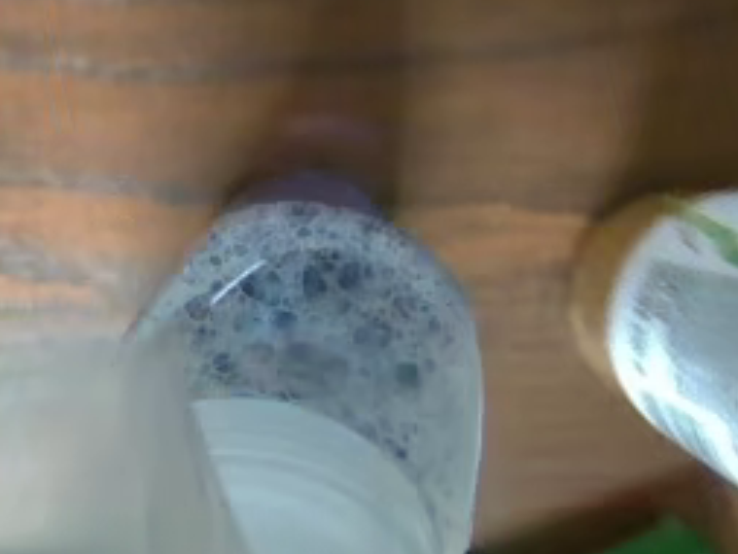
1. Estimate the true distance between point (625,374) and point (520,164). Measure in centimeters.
5.1 cm
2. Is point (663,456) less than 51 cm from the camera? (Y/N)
Y
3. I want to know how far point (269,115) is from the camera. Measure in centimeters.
20.3 cm
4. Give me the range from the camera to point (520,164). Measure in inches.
8.4 in
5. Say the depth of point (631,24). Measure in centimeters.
21.2 cm
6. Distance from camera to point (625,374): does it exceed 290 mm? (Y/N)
N
